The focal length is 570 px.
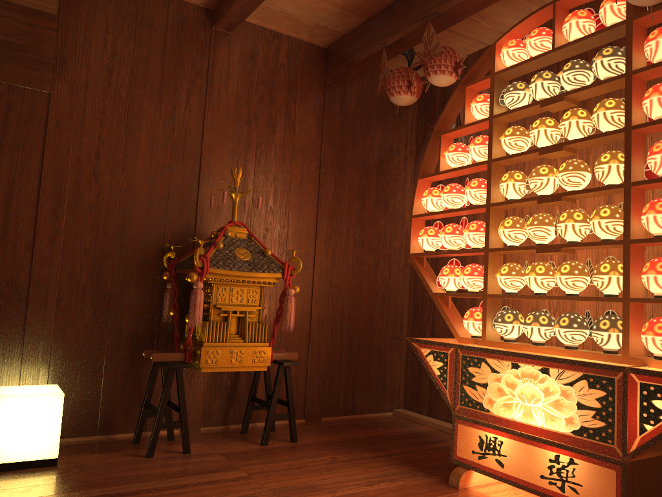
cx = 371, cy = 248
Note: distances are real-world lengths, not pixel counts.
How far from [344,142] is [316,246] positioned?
775 millimetres

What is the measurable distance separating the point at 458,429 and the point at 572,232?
1033 mm

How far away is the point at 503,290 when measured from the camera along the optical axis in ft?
11.4

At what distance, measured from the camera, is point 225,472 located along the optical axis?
2571mm

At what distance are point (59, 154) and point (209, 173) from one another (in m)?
0.79

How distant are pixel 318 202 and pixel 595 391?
227 centimetres

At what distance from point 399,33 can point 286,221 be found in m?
1.34

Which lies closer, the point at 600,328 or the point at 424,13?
the point at 600,328

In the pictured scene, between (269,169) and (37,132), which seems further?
(269,169)

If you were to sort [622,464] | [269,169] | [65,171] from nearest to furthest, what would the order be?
1. [622,464]
2. [65,171]
3. [269,169]

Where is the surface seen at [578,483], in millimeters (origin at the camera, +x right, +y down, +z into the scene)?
(764, 863, 2105)

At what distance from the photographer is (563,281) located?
2385mm

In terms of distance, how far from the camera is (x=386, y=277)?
4.14m

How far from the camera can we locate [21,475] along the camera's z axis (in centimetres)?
239

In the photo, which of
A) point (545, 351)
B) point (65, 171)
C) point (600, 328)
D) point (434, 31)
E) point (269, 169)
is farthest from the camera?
point (269, 169)

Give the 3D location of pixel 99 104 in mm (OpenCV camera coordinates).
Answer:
(-1479, -783, 3109)

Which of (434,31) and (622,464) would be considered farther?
(434,31)

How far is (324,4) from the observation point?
133 inches

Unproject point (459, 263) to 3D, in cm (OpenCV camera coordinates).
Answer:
(48, 8, 312)

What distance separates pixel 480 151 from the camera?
2.88m

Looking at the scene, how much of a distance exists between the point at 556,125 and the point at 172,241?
7.12 feet

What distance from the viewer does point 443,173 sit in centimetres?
310

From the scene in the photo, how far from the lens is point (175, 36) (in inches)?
132
